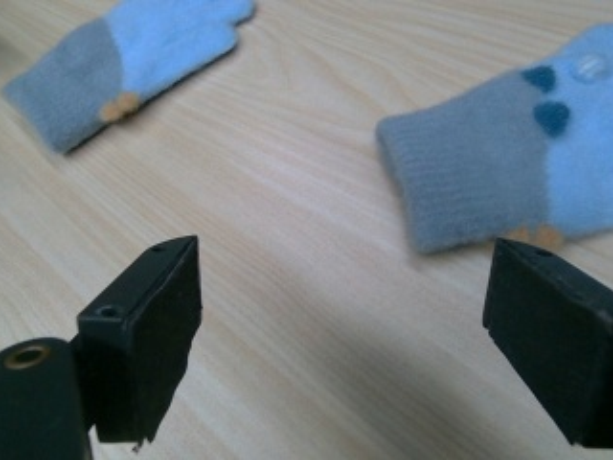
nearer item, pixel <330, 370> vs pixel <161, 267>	Pixel <161, 267>
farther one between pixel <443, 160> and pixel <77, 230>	Pixel <77, 230>
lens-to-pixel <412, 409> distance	12.8 centimetres
